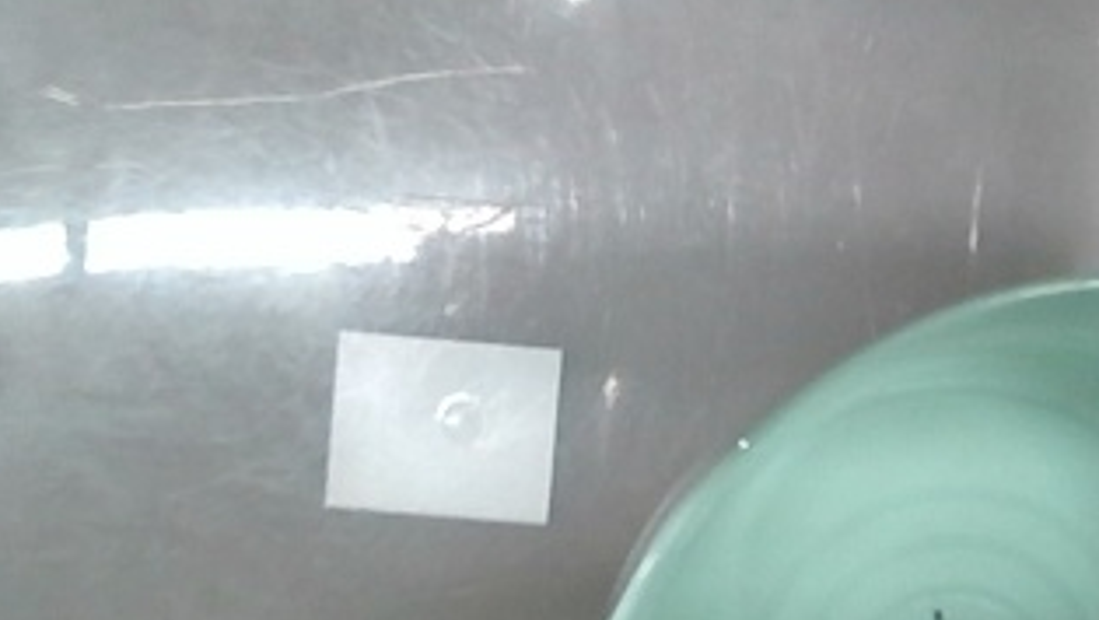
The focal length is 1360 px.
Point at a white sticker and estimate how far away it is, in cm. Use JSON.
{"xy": [439, 429], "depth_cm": 27.4}
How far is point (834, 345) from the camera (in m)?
0.277
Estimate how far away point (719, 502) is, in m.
0.192
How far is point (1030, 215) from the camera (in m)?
0.278
